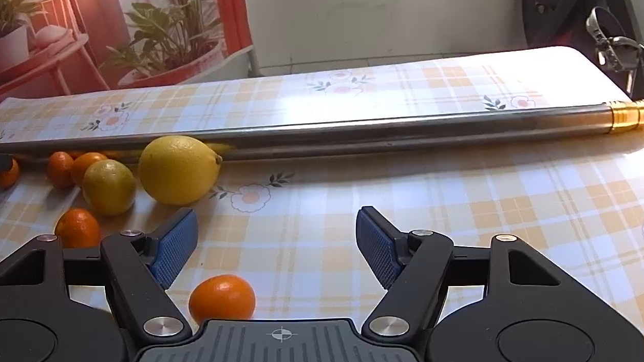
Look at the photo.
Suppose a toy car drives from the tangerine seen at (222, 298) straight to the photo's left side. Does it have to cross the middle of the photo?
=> no
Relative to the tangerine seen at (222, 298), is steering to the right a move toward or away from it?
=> away from
